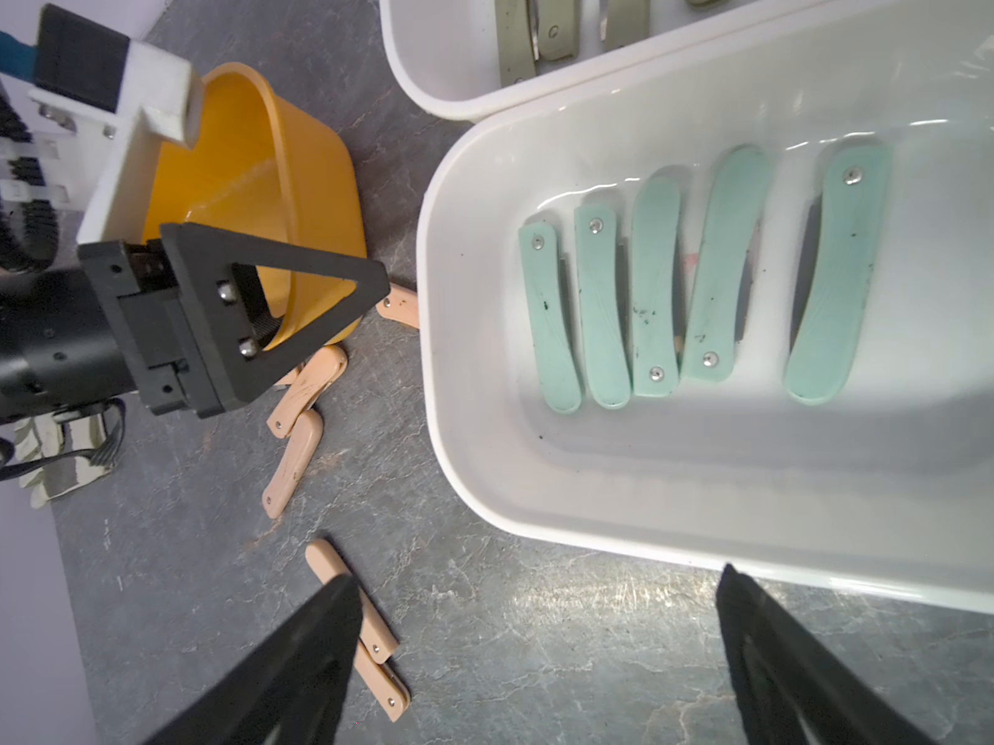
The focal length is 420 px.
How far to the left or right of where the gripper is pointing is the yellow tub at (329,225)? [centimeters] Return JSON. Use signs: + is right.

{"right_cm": -12.4}

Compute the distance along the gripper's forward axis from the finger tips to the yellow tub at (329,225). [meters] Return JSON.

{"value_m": 0.195}

